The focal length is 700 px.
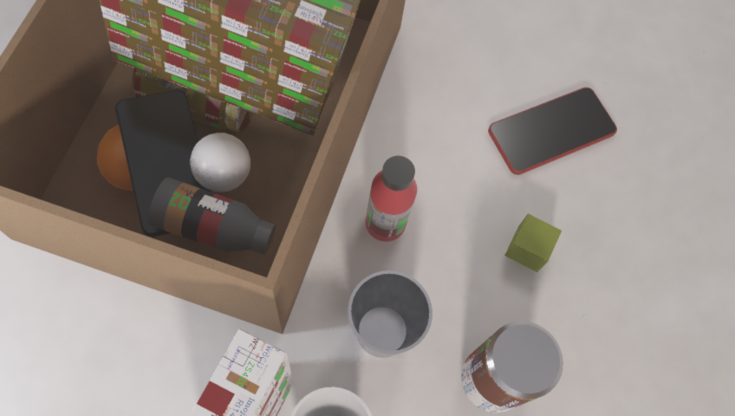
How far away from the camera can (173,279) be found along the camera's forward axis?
25.16 inches

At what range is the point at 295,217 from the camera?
57.5 cm

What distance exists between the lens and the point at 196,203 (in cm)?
62.8

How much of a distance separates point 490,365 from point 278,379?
0.177 meters

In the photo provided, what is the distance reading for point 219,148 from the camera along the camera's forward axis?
64.9 cm

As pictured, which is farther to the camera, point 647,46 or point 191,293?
point 647,46

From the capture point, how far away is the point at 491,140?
2.649 feet

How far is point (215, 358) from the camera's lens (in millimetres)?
695

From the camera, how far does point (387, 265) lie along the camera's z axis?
2.438ft

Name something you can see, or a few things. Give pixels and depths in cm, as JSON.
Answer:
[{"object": "phone", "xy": [156, 146], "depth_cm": 69.2}, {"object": "ball", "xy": [220, 162], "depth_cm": 64.7}, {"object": "can", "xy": [512, 367], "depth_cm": 58.9}, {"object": "block", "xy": [533, 243], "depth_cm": 72.2}]

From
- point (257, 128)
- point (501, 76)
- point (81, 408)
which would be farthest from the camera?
point (501, 76)

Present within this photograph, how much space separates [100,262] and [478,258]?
1.267 feet

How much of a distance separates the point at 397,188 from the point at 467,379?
7.77 inches

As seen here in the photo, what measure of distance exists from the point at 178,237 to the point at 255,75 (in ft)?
0.649

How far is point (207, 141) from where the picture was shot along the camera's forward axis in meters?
0.654

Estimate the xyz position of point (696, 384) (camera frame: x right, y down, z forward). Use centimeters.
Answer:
(33.7, 18.1, 71.8)

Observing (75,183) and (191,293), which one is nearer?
(191,293)

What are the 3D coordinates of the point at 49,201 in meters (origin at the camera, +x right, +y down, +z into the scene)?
(-0.336, -0.007, 0.742)
